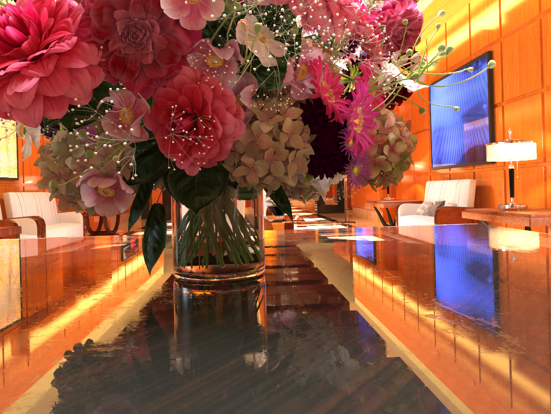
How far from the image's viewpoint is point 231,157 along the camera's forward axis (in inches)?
21.8

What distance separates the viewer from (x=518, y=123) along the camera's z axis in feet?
18.4

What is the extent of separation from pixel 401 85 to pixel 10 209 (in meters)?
7.44

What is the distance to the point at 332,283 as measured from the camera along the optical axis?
2.12 feet

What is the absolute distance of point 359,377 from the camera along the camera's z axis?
33cm

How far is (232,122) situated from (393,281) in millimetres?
322

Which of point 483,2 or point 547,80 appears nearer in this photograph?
point 547,80

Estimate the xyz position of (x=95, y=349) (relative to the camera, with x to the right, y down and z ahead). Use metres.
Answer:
(-0.15, 0.14, 0.40)

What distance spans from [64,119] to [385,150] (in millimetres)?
394

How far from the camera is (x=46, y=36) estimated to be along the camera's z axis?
491mm

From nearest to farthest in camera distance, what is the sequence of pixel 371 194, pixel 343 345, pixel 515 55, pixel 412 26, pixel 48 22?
1. pixel 343 345
2. pixel 48 22
3. pixel 412 26
4. pixel 515 55
5. pixel 371 194

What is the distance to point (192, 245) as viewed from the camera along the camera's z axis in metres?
0.68

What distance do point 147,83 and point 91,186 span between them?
127 mm

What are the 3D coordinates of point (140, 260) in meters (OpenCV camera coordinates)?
(-0.26, 0.14, 0.93)

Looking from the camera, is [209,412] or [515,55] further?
[515,55]

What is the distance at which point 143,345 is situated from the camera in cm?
41

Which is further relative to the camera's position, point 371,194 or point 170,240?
point 371,194

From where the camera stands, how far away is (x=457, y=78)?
7.06 metres

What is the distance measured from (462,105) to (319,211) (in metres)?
9.63

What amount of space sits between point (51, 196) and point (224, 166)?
0.22 metres

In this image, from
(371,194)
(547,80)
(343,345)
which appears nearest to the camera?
(343,345)

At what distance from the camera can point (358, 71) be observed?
2.81 feet

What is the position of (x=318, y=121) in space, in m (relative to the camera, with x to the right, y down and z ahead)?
(0.05, -0.08, 0.60)
